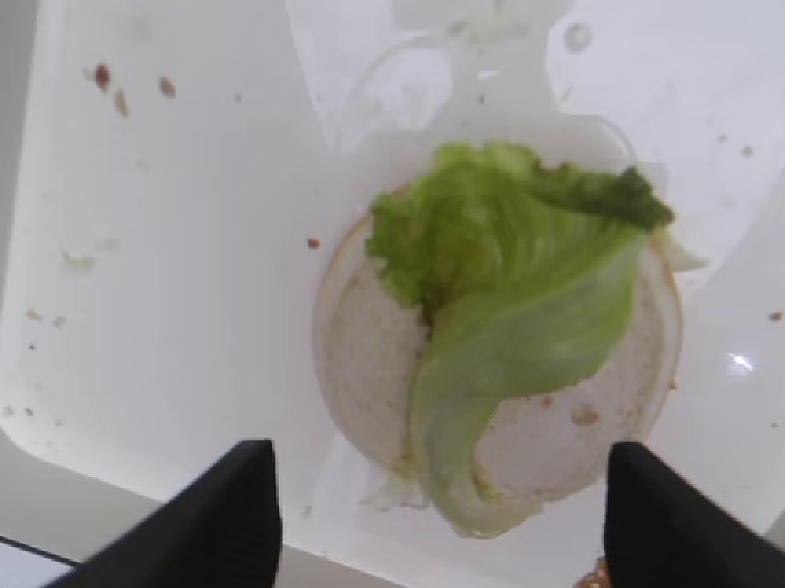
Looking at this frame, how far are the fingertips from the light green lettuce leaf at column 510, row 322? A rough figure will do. 5 cm
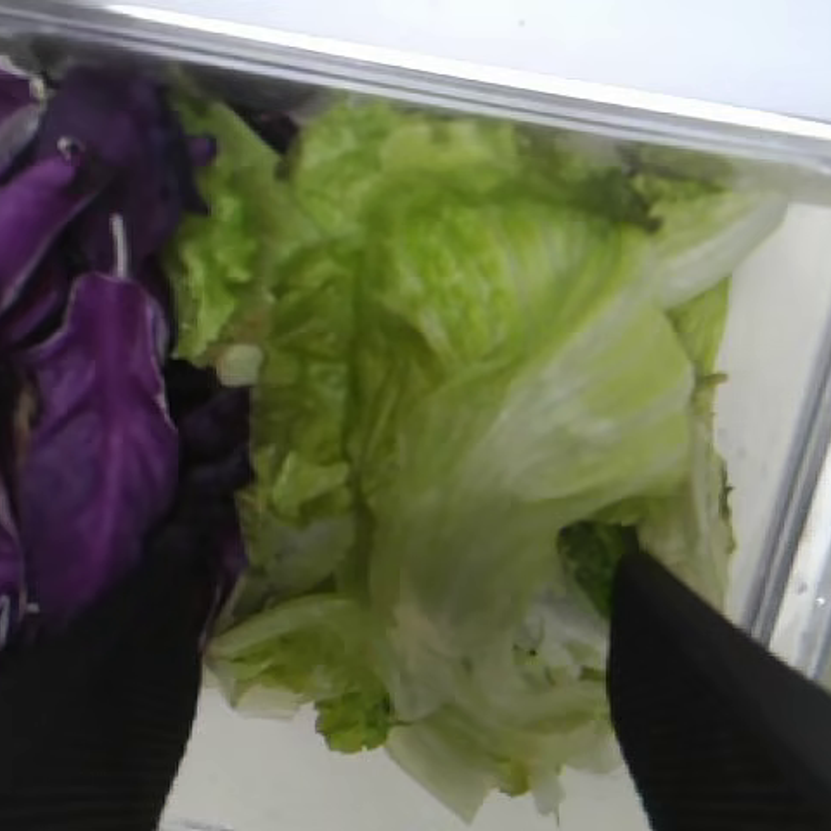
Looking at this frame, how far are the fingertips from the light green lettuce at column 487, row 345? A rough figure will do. 4 cm
